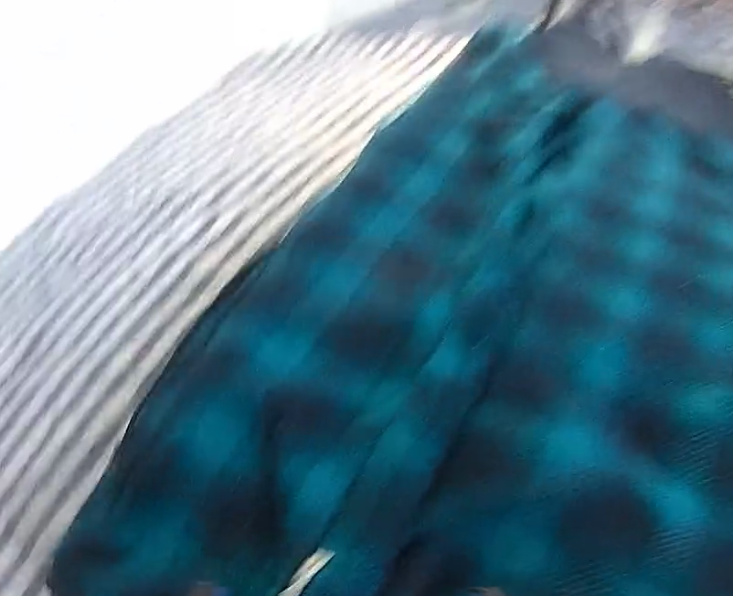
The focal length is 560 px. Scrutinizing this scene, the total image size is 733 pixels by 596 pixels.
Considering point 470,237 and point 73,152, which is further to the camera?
point 73,152

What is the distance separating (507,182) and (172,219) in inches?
11.10

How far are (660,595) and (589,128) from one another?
1.309 feet

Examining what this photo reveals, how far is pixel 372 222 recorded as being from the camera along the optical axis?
38.6 cm

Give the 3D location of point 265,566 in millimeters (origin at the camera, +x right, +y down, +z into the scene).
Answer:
(-45, 118, 228)

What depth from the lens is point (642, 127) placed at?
1.546 ft

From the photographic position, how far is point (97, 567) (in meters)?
0.243

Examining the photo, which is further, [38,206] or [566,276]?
[38,206]

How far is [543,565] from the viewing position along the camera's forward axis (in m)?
0.214

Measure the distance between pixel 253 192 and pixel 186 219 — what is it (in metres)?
0.062

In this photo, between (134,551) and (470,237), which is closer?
(134,551)

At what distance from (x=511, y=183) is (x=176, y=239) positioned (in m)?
0.267

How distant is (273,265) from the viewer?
0.365 metres

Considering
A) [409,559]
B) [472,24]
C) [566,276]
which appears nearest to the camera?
[409,559]

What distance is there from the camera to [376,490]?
0.243 metres

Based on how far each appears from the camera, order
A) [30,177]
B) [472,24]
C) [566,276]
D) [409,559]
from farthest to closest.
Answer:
[472,24], [30,177], [566,276], [409,559]

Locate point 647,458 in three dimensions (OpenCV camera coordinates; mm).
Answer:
(135, 69, 239)

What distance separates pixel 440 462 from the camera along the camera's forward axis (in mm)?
259

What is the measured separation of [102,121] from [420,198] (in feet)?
1.480

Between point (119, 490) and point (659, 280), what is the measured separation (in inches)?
13.44

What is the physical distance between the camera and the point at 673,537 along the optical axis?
0.208 meters

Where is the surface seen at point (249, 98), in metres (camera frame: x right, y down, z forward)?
(-0.139, -0.255, 0.668)

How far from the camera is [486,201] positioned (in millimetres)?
385
